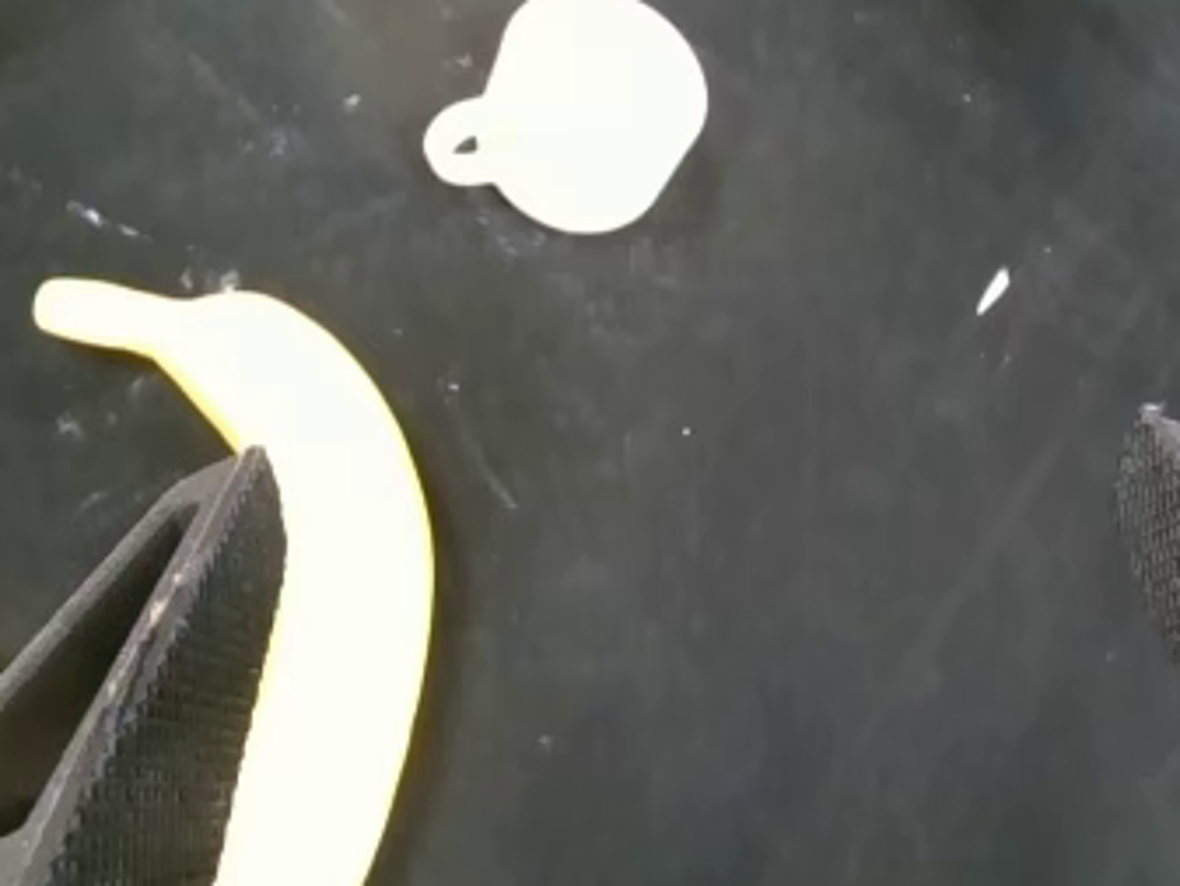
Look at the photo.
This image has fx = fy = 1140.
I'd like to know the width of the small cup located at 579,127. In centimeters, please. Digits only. 5
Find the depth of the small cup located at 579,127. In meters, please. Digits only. 0.28
